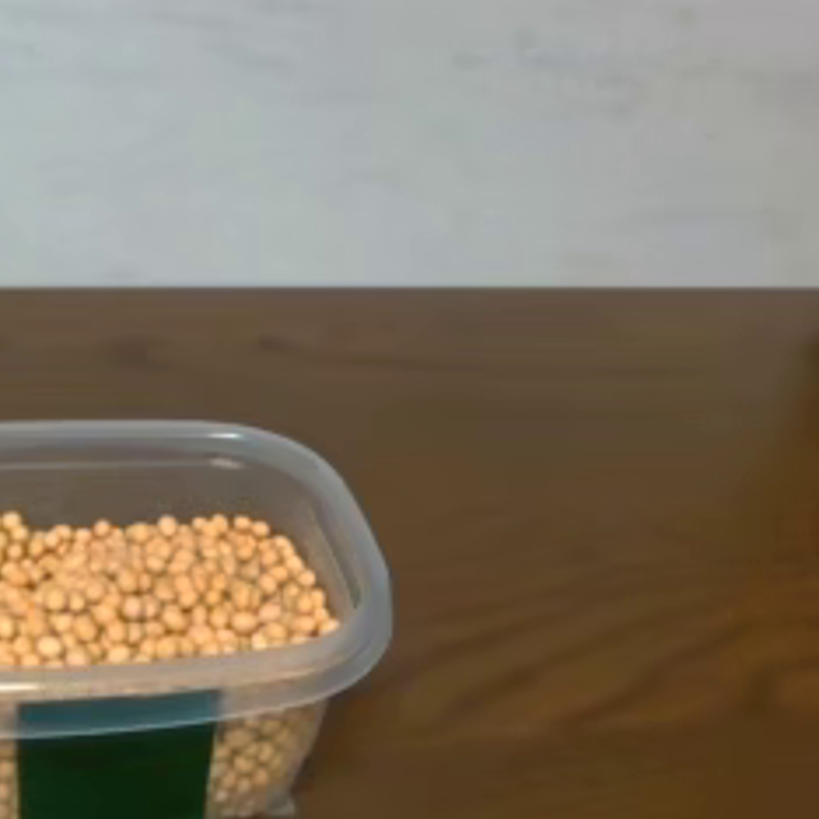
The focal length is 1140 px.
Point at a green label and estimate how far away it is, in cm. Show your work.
Pixel: (106, 785)
Edges: (19, 777), (208, 777)
Size in the image = 208 - 19 = 189 px
Physical size ≈ 4.5 cm
Distance from the camera = focal length * physical size / size in the image = 1140 * 4.5 / 189 = 27.1 cm
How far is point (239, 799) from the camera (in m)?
0.294
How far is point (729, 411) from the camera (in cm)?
55.0
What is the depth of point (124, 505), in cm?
34.3
